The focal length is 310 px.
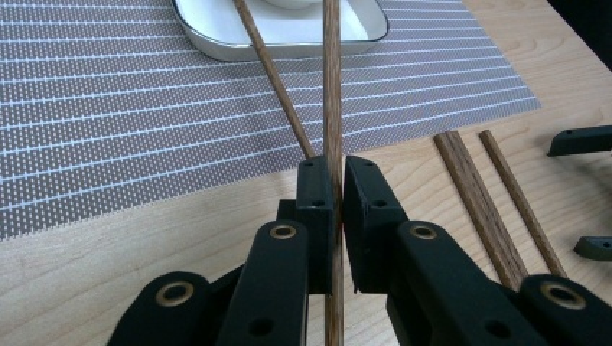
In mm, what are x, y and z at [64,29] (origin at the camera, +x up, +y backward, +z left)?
(77, -166, 129)

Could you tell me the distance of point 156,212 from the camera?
0.140 m

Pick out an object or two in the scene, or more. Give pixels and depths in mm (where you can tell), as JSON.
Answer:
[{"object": "grey striped placemat", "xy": [108, 108], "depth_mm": 155}, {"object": "white square plate", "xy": [217, 39]}]

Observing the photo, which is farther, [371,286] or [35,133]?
[35,133]

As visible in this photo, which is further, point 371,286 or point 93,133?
point 93,133

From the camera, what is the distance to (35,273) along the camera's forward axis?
11.7 centimetres

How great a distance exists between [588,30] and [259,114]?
1.237 metres

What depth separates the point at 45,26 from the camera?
0.536 feet

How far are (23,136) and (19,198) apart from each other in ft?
0.097

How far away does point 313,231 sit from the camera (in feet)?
0.256

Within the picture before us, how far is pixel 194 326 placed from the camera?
5.1 centimetres

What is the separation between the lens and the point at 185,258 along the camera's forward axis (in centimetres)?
13.6

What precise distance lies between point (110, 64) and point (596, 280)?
0.330 metres

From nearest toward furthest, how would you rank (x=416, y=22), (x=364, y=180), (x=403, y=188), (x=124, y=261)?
(x=364, y=180) < (x=124, y=261) < (x=403, y=188) < (x=416, y=22)

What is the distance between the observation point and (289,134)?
181 millimetres

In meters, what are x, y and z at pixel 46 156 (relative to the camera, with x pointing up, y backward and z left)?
(0.007, -0.136, 0.113)

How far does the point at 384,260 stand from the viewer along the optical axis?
0.079 metres

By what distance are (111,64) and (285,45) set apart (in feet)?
0.311
